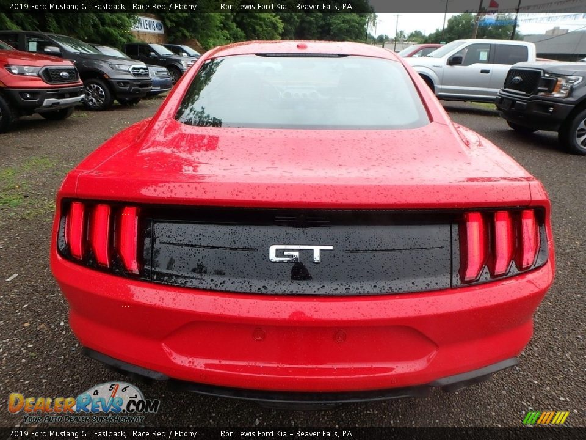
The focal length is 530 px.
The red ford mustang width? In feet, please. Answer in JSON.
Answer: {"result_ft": 6.2}
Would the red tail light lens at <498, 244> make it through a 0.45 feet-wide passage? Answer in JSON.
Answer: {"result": false}
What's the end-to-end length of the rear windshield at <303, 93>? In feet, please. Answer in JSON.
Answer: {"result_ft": 4.0}
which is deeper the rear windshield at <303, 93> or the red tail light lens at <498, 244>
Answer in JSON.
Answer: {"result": "rear windshield"}
